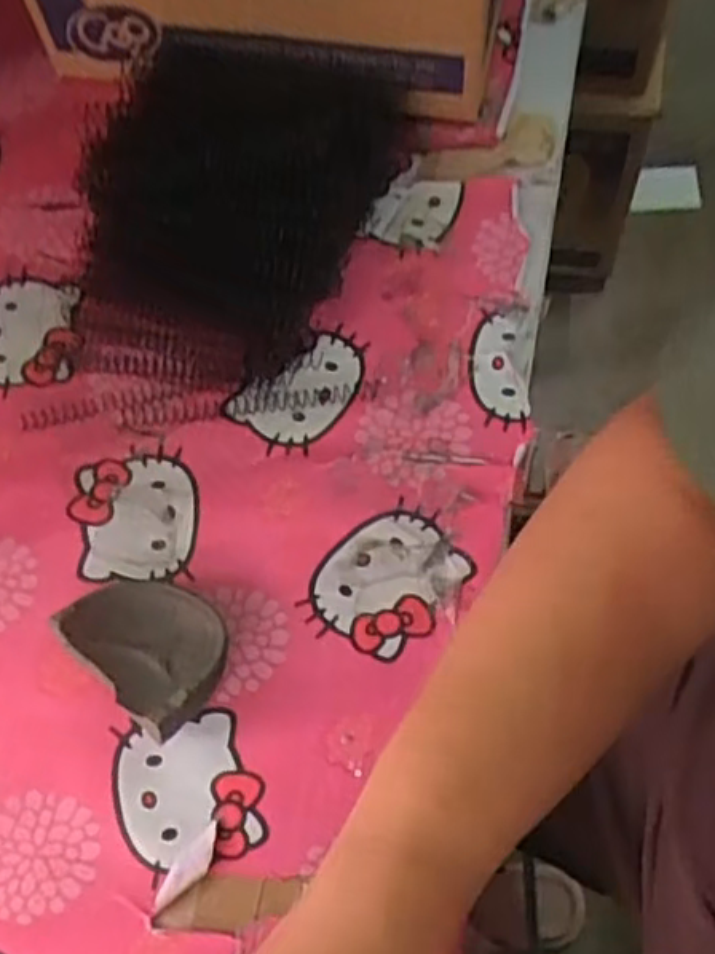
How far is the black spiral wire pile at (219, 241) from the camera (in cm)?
58.6
